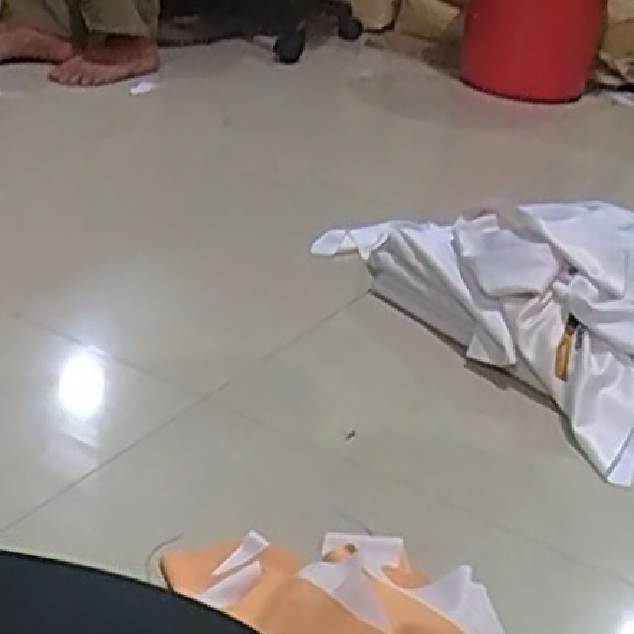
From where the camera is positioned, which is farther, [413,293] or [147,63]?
[147,63]

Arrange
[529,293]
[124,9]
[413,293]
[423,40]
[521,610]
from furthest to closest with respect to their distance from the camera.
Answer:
[423,40], [124,9], [413,293], [529,293], [521,610]

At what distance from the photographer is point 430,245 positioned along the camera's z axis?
3.513 feet

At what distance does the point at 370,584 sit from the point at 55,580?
25.2cm

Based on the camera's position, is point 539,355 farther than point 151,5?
No

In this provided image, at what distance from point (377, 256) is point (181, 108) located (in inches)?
30.62

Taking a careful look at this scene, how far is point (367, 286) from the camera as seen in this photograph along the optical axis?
3.807ft

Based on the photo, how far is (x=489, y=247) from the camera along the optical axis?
3.340ft

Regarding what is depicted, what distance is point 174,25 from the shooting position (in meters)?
2.210

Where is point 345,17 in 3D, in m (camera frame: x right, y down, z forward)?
(0.065, -0.667, 2.155)

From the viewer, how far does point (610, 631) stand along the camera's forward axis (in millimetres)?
745

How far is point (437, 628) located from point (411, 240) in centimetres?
54.1

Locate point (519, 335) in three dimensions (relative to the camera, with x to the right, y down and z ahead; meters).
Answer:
(0.205, 0.019, 0.965)

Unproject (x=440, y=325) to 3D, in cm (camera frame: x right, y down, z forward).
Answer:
(13.6, 0.9, 105.5)

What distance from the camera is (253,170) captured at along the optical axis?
172.8cm

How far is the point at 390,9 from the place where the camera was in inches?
84.88

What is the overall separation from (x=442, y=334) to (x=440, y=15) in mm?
1214

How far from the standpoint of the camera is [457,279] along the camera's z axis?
40.19 inches

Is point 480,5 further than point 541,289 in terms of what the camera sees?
Yes

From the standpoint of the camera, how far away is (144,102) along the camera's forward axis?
1.734 meters

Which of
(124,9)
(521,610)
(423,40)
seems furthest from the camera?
(423,40)

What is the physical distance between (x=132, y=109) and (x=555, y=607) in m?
1.259

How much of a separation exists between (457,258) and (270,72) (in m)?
1.046
